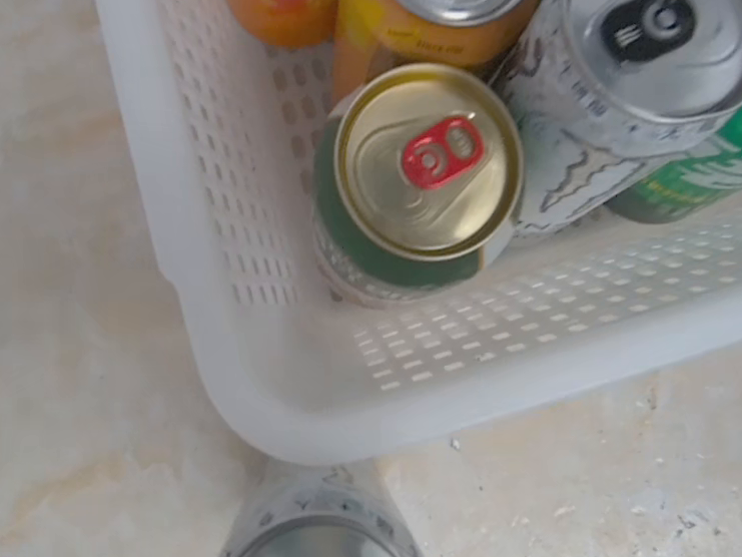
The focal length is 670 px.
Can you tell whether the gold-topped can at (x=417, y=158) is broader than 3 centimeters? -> yes
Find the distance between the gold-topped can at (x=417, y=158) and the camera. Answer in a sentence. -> The depth of the gold-topped can at (x=417, y=158) is 19.0 centimeters.
